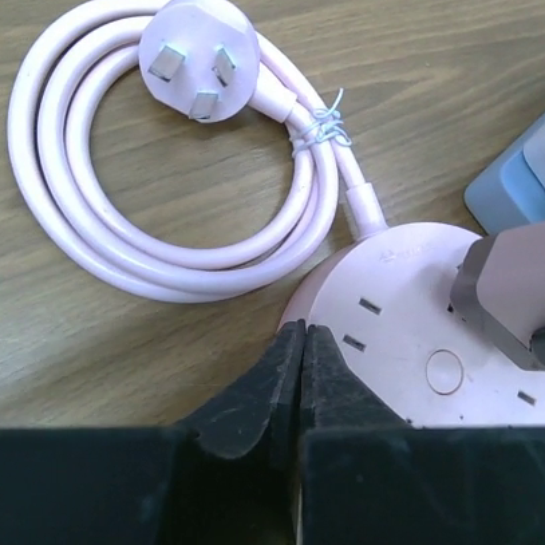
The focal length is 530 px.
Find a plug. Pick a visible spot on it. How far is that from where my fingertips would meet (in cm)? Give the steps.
Where the fingertips would meet: pixel (307, 334), depth ≈ 14.9 cm
Plug: pixel (200, 54), depth ≈ 15.3 cm
Ahead = object depth - fingertip depth = 15.3 - 14.9 = 0.4 cm
Right of the fingertips ≈ -3.2 cm
Down from the fingertips ≈ -8.1 cm
Total distance = sqrt(ahead^2 + right^2 + down^2) = sqrt(0.4^2 + (-3.2)^2 + (-8.1)^2) = 8.7 cm
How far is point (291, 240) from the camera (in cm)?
18.0
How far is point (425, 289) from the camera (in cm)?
17.0
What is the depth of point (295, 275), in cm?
18.6
